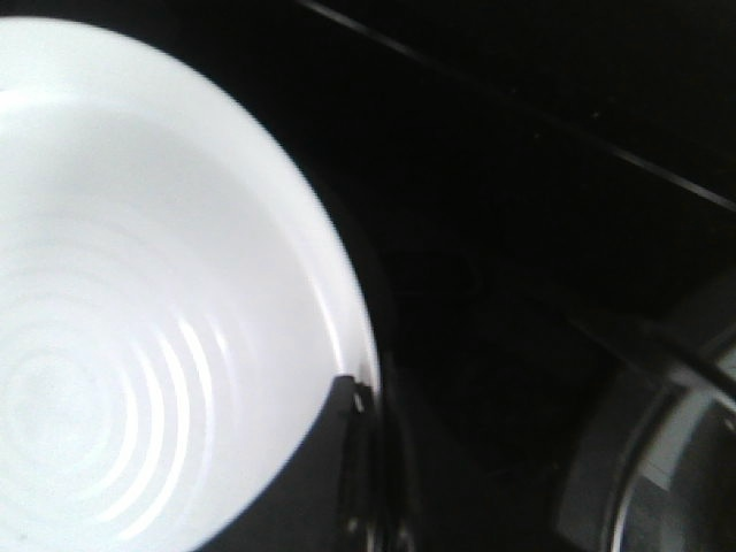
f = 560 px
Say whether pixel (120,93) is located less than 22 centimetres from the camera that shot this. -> yes
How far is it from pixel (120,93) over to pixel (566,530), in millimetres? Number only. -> 148
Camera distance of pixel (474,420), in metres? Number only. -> 0.151
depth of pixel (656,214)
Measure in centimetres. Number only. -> 15.0
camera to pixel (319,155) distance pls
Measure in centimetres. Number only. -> 16.0
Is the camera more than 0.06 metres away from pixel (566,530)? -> yes
